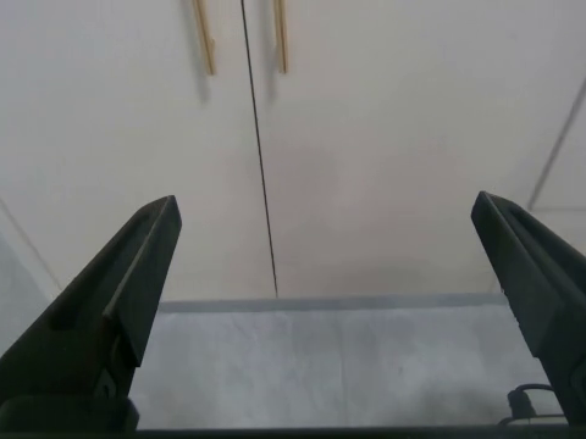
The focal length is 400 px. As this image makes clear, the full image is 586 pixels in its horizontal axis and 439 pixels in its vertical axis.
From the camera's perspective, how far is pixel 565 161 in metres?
0.560

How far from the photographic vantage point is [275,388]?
2.500ft

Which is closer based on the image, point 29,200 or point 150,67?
point 150,67

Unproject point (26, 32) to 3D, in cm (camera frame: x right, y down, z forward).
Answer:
(-29.0, -20.4, 42.7)

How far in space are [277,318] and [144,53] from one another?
0.614 metres

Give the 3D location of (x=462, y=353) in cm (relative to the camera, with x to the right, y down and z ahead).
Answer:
(34.7, 27.5, 79.0)

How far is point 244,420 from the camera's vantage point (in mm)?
721

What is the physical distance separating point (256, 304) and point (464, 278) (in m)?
0.440

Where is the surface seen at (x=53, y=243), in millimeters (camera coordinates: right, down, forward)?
(-399, 40, 653)

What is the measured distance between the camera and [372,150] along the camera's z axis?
0.543 m

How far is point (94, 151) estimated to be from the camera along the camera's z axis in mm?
534

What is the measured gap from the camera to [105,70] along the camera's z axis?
45.8cm

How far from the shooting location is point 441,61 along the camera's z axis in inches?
18.03

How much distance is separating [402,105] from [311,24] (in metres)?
0.152

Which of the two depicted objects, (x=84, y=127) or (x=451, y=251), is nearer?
(x=84, y=127)

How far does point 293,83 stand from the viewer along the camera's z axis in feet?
1.559

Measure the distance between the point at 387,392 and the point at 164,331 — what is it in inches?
19.34

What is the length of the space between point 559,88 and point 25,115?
674mm

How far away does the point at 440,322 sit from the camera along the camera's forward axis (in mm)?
844

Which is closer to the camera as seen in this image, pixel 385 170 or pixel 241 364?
pixel 385 170

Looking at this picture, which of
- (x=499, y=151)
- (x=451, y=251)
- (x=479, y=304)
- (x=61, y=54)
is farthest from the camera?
(x=479, y=304)

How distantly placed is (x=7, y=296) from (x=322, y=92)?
615 mm

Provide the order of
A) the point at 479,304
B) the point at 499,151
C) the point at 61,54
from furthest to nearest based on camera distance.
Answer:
the point at 479,304, the point at 499,151, the point at 61,54
